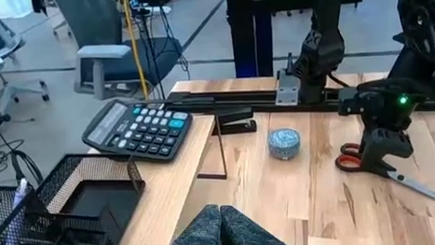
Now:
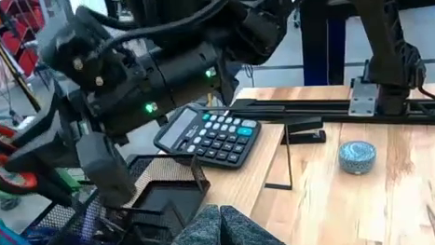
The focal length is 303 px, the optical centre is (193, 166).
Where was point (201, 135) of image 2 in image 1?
[132, 129]
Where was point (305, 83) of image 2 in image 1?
[237, 76]
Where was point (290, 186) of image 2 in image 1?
[225, 175]
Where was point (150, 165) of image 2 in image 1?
[80, 164]
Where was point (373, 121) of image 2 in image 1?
[297, 110]
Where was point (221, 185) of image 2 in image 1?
[153, 180]
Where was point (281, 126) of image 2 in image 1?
[212, 117]
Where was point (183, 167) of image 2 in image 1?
[117, 166]
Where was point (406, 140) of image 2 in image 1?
[325, 126]
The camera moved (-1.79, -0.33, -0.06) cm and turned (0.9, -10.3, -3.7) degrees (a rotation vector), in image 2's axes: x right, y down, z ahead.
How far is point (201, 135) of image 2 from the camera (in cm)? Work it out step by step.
Match in image 1: (132, 129)
Lens distortion: small
Corrected for the turn = (132, 129) rotated by (-0.9, 10.3, 3.7) degrees = (190, 132)
Shift in x = 190 − 201 = -11 px
Pixels from centre = 190 − 193 = -3 px
Depth = (focal length × move right − pixels from centre × move ahead) / shift = (303 × (-1.79) − (-3) × (-0.06)) / (-11) = (-542.37 − 0.18) / (-11) = -542.55 / (-11) = 49.3 cm
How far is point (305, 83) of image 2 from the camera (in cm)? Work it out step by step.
Match in image 1: (237, 76)
Lens distortion: small
Corrected for the turn = (237, 76) rotated by (-0.9, 10.3, 3.7) degrees = (300, 82)
Shift in x = 300 − 305 = -5 px, too small to triangulate
Depth by eye ≈ 103.2 cm
